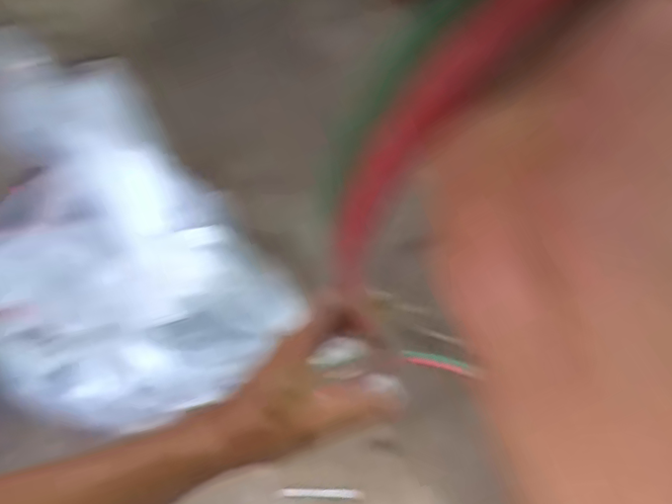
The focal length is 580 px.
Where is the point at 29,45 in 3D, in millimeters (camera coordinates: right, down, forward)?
(-937, -633, 1784)

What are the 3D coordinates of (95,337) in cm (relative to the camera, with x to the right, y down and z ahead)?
(-54.7, 19.5, 132.2)

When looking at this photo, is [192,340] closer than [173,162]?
Yes

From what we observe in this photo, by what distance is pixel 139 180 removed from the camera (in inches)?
58.36

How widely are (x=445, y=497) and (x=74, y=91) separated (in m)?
1.364

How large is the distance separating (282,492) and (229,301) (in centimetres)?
44.0

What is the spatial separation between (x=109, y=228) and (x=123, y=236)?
0.041 m

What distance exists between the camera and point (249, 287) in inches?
49.57

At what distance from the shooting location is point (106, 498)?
36.5 cm

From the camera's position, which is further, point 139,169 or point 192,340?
point 139,169

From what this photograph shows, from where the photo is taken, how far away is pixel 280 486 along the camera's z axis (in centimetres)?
128.4

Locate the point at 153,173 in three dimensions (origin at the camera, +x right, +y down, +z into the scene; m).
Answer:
(-0.467, -0.200, 1.487)

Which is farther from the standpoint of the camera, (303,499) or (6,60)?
(6,60)

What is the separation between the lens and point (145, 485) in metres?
0.371

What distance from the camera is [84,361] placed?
4.192ft

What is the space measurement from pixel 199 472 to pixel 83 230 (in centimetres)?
121.0

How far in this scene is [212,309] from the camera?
1.266 meters

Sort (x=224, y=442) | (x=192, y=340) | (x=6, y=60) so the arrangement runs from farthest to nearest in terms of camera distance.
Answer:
(x=6, y=60) → (x=192, y=340) → (x=224, y=442)

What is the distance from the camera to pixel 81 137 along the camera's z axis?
156.7 cm

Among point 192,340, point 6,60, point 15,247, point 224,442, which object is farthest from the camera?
point 6,60

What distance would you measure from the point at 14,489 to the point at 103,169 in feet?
4.086

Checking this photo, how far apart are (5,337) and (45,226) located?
0.968ft

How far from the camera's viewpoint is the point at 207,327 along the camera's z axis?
126.2 cm
